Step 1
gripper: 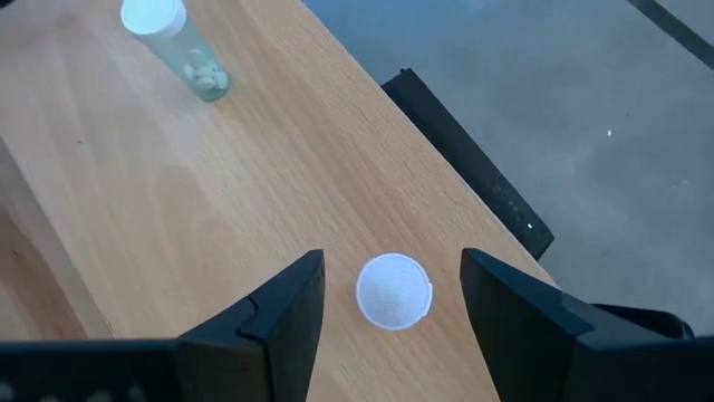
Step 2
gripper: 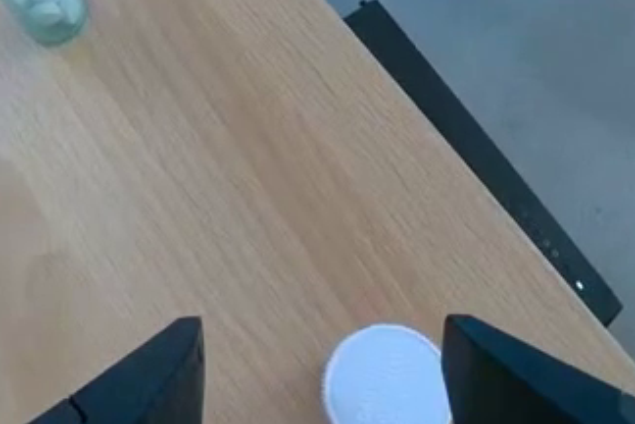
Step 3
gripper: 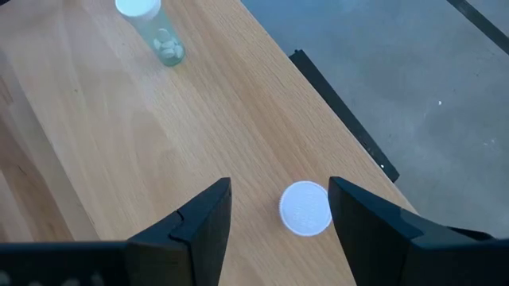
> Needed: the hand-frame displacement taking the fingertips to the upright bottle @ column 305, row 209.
0.012 meters to the right / 0.019 meters down / 0.011 meters forward
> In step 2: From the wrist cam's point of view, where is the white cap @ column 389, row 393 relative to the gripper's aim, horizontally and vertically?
0.012 meters to the right / 0.018 meters down
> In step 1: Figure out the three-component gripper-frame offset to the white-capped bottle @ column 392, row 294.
0.001 meters to the left / 0.019 meters down / 0.011 meters forward
